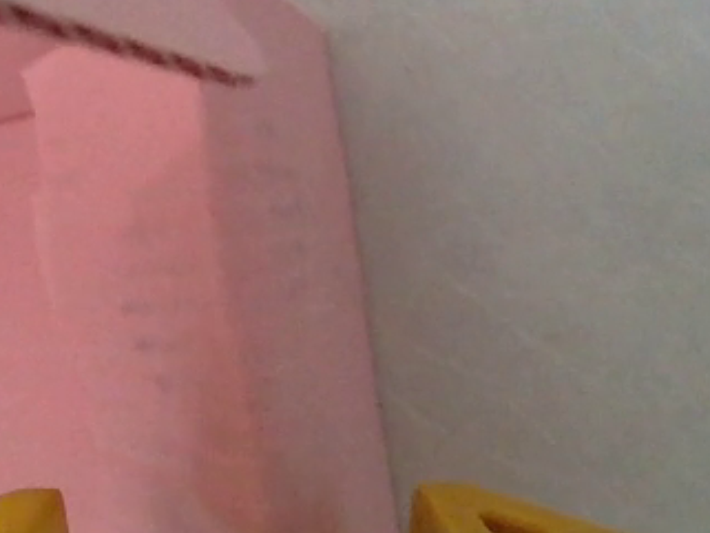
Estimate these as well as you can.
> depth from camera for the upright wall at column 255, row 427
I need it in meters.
I'd say 0.091 m.
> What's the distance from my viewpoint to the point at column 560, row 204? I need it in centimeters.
It's about 11.7 cm away.
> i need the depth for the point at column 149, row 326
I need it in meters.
About 0.095 m from the camera.
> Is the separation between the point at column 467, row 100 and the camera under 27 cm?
Yep.
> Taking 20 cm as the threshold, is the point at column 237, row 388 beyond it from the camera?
Nope.
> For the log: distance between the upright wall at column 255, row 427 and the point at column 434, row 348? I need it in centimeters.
4.0 cm
